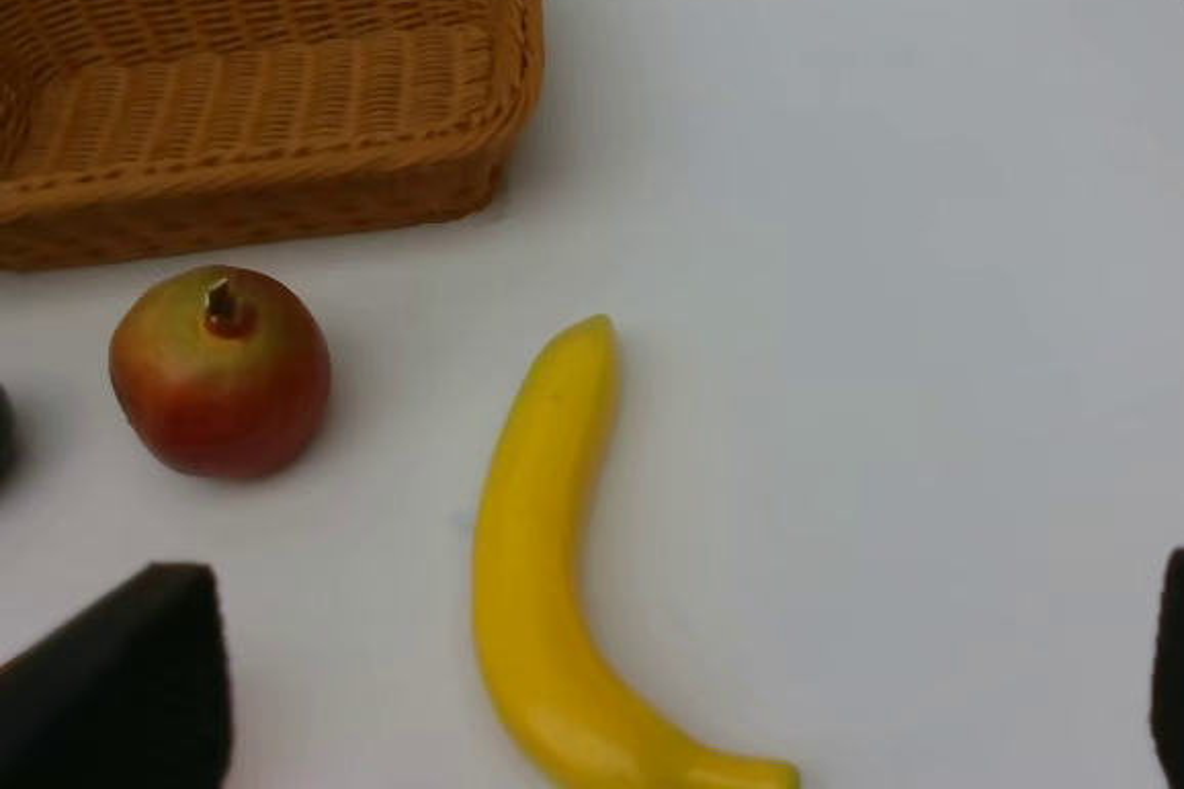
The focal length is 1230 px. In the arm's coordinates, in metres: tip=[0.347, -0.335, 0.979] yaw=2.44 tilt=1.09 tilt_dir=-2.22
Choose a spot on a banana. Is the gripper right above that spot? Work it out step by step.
Banana: pixel (543, 585)
Spot straight below the gripper: below the image
Offset right in the image ≈ -0.066 m
Offset up in the image ≈ 0.128 m
Image right, in the arm's axes = (cos(yaw), sin(yaw)) = (cos(2.44), sin(2.44)) = (-0.764, 0.645)
Image up, in the arm's axes = (-sin(yaw), cos(yaw)) = (-0.645, -0.764)
Move = offset right × image right + offset up × image up = -0.066 × (-0.764, 0.645) + 0.128 × (-0.645, -0.764) = (-0.032, -0.140) m
New position = tip + move = (0.347, -0.335) + (-0.032, -0.140) = (0.315, -0.475) m
Distance to move = √((-0.032)² + (-0.140)²) = 0.144 m
Lined up (within 0.02 m)? 0.144 ≥ 0.02, so no
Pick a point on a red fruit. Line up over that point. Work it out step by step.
Red fruit: pixel (218, 374)
Spot straight below the gripper: below the image
Offset right in the image ≈ -0.172 m
Offset up in the image ≈ 0.194 m
Image right, in the arm's axes = (cos(yaw), sin(yaw)) = (cos(2.44), sin(2.44)) = (-0.764, 0.645)
Image up, in the arm's axes = (-sin(yaw), cos(yaw)) = (-0.645, -0.764)
Move = offset right × image right + offset up × image up = -0.172 × (-0.764, 0.645) + 0.194 × (-0.645, -0.764) = (0.006, -0.259) m
New position = tip + move = (0.347, -0.335) + (0.006, -0.259) = (0.353, -0.594) m
Distance to move = √(0.006² + (-0.259)²) = 0.259 m
Already lined up (within 0.02 m)? 0.259 ≥ 0.02, so no
